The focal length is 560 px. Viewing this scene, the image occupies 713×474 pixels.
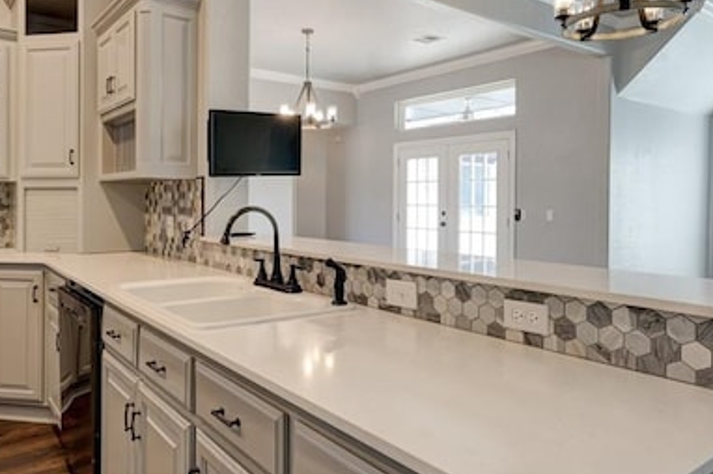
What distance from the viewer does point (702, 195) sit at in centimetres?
702

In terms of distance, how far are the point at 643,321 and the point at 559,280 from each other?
219 mm

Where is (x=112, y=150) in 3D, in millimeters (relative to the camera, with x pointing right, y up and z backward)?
(-1510, 539, -3307)

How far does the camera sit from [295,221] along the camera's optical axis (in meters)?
7.85

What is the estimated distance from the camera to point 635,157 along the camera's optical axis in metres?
5.83

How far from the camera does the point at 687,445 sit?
3.14 ft

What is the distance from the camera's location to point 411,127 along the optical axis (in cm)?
738

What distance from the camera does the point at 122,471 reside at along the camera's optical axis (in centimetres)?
192

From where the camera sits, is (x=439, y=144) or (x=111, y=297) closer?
(x=111, y=297)

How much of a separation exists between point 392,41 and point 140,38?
11.7 feet

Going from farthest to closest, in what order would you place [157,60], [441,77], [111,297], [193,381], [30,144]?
[441,77], [30,144], [157,60], [111,297], [193,381]

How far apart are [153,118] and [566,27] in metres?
2.25

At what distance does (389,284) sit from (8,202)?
9.67 feet

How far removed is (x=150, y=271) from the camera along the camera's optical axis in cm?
261

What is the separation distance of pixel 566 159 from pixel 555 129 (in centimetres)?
33

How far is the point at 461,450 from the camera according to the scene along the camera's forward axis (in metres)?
0.88

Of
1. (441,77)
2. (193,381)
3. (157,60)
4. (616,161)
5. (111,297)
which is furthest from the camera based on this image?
(441,77)

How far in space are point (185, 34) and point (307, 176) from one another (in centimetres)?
539

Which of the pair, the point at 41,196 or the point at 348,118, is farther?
the point at 348,118

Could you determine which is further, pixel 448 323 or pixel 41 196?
pixel 41 196

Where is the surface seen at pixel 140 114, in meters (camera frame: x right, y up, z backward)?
(-1.08, 0.62, -2.68)

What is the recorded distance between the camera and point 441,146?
22.9 ft

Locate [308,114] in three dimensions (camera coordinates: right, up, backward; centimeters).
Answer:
(-51, 128, -575)
